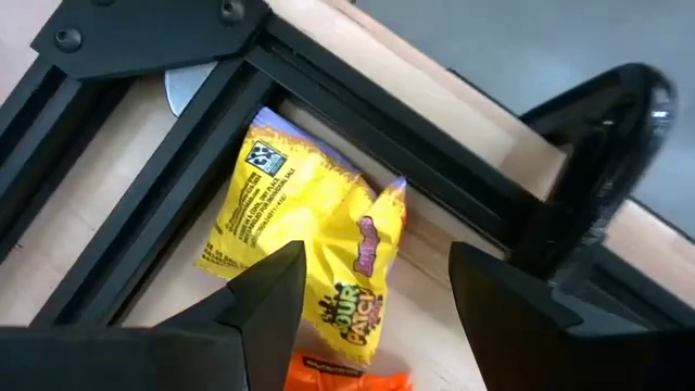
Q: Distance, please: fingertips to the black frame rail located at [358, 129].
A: I estimate 1.8 inches.
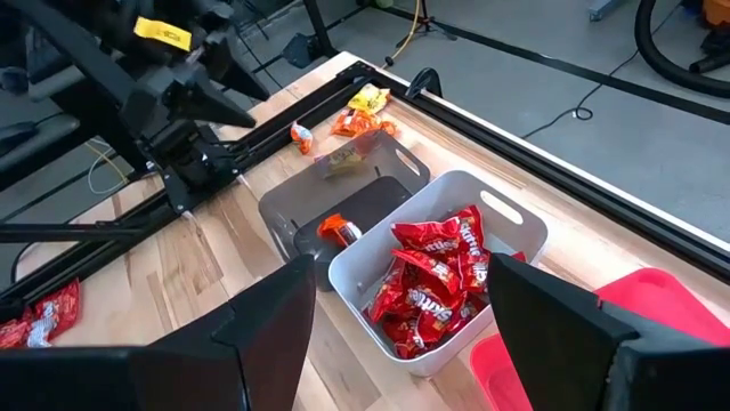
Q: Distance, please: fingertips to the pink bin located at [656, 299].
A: I estimate 12.6 inches.
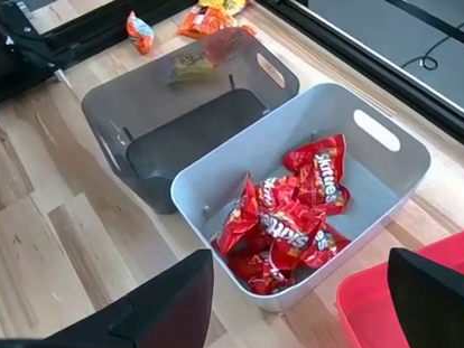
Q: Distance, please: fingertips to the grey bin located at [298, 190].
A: I estimate 10.4 inches.
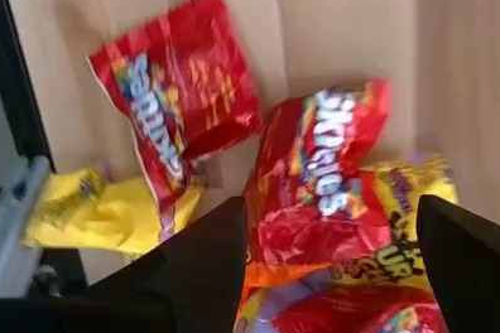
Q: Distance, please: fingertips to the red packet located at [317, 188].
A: I estimate 1.6 inches.
